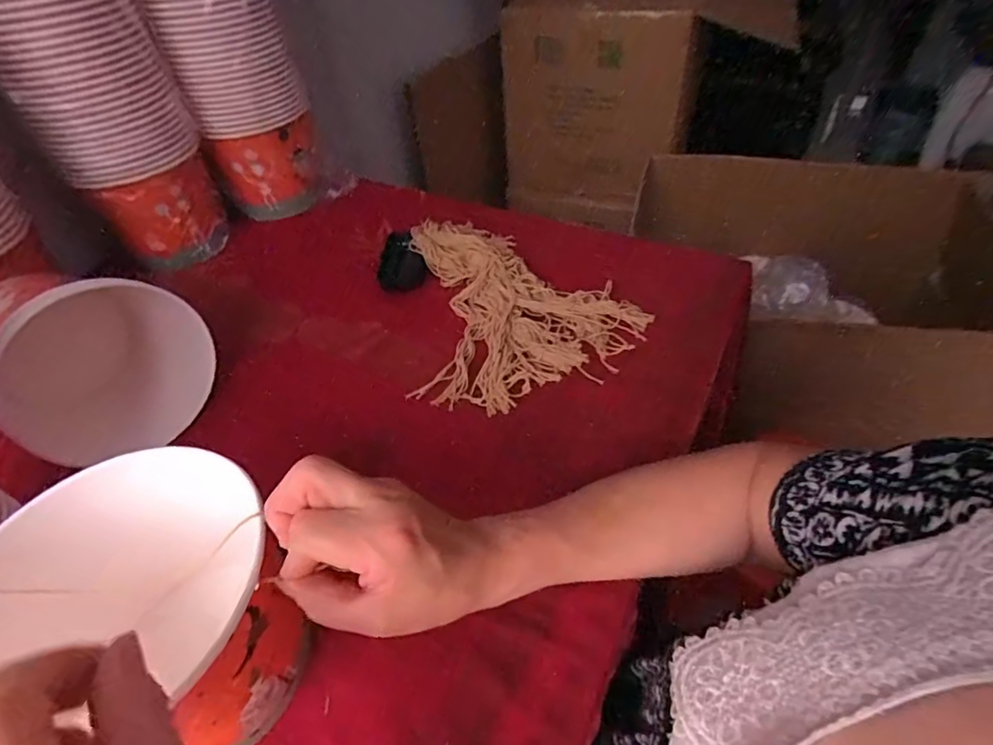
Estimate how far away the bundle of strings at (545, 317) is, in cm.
59.4
